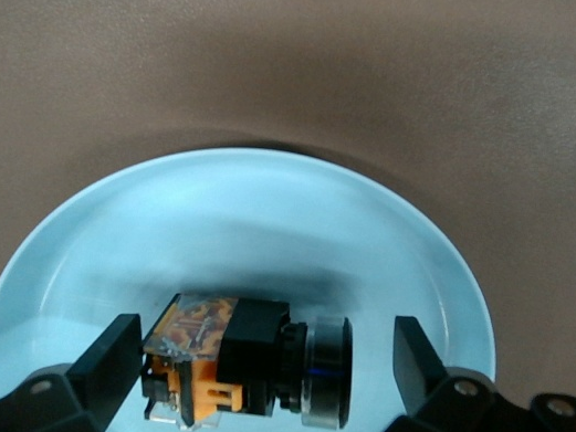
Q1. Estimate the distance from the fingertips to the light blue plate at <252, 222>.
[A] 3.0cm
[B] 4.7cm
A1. B

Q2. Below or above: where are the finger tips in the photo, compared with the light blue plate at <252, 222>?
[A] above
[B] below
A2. B

